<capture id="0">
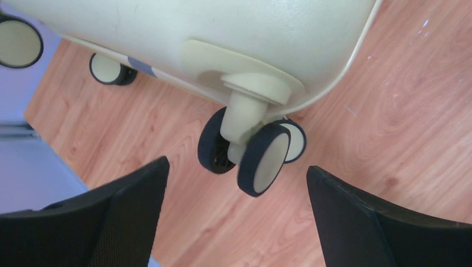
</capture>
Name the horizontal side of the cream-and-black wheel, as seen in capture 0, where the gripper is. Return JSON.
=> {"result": "right"}
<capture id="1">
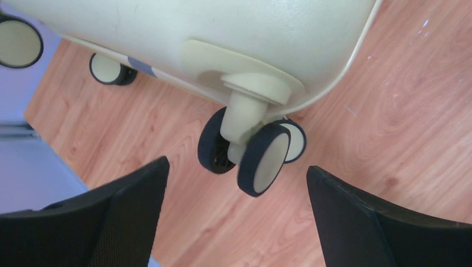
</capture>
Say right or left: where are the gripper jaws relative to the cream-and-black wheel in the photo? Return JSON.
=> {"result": "right"}
